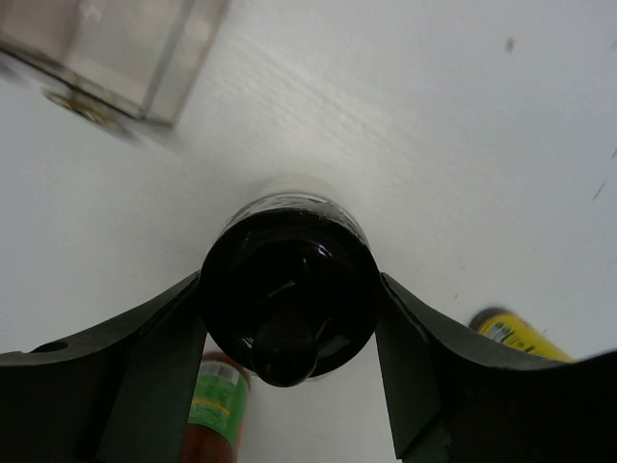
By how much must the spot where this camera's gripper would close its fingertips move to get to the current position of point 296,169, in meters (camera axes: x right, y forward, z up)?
(-0.002, 0.113, 0.064)

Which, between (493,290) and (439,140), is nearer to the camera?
(439,140)

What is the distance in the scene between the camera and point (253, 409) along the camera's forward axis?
0.990ft

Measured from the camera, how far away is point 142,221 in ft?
0.869

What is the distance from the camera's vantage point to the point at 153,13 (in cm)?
23.7

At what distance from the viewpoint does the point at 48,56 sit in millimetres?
238

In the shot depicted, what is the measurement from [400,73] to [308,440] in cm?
29.1

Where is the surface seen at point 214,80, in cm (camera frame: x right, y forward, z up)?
(-6.2, 24.7, 10.3)

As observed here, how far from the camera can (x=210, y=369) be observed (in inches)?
10.37

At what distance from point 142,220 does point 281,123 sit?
0.388ft

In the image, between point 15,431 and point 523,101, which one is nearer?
point 15,431

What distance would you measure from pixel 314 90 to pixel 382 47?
0.052 metres

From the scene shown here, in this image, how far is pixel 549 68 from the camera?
256mm

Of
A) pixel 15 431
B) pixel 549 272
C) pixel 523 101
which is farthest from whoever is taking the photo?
pixel 549 272

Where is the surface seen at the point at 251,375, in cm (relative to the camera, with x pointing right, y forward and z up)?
(-4.6, 29.6, -10.9)

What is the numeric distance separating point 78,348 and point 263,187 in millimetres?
201

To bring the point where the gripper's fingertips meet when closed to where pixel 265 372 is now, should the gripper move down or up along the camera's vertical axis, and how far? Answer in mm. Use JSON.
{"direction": "down", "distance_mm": 20}

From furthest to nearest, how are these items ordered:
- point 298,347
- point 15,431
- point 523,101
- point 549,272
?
point 549,272 → point 523,101 → point 298,347 → point 15,431

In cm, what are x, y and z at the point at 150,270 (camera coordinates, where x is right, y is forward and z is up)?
(-11.5, 27.3, -2.4)

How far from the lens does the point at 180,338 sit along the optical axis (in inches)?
4.30

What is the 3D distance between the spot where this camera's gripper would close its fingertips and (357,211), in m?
0.133

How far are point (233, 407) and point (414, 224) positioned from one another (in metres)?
0.176

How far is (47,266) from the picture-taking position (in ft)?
0.880

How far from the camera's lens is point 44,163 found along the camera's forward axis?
25.3 centimetres

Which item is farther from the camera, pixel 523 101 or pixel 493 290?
pixel 493 290

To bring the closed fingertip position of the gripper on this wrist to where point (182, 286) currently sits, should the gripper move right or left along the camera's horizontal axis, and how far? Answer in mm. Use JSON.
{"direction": "left", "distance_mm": 35}

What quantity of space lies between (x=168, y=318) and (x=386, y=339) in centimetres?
6.7
